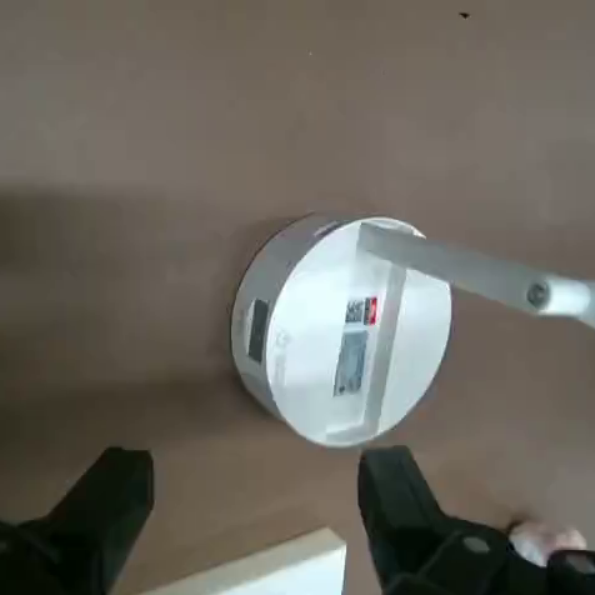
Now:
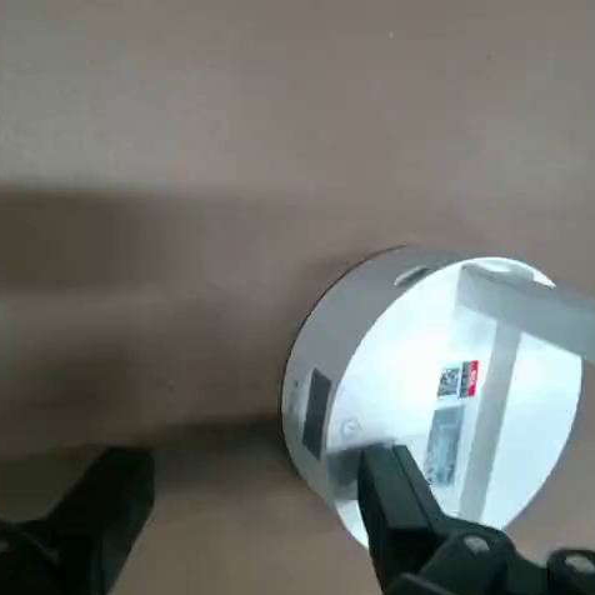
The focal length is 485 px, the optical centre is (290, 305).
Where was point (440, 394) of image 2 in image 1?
[348, 321]
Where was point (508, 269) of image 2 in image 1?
[395, 227]
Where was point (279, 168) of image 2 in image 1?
[225, 152]
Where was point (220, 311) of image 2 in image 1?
[183, 261]
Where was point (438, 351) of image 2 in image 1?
[344, 288]
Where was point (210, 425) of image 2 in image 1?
[177, 349]
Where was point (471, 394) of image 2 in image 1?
[372, 322]
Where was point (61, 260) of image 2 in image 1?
[64, 221]
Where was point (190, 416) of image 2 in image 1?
[162, 342]
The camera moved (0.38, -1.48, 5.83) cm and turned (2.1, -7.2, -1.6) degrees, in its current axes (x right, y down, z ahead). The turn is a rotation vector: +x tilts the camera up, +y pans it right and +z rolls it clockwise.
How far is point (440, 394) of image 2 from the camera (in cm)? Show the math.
Same point in image 1: (348, 321)
Lens distortion: small
Corrected for the turn = (348, 321) rotated by (-2.1, 7.2, 1.6) degrees = (411, 342)
Parallax in y = 342 - 394 = -52 px
Pixels from centre = 342 - 305 = 37 px
Depth = (focal length * move down - pixels from centre * move ahead) / parallax = (485 * (-1.48) - 37 * 5.83) / (-52) = (-717.8 - 215.71) / (-52) = -933.51 / (-52) = 18.0 cm
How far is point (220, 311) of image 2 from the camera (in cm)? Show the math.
Same point in image 1: (183, 261)
Lens distortion: small
Corrected for the turn = (183, 261) rotated by (-2.1, 7.2, 1.6) degrees = (247, 278)
Parallax in y = 278 - 311 = -33 px
Pixels from centre = 278 - 305 = -27 px
Depth = (focal length * move down - pixels from centre * move ahead) / parallax = (485 * (-1.48) - (-27) * 5.83) / (-33) = (-717.8 - (-157.41)) / (-33) = -560.39 / (-33) = 17.0 cm
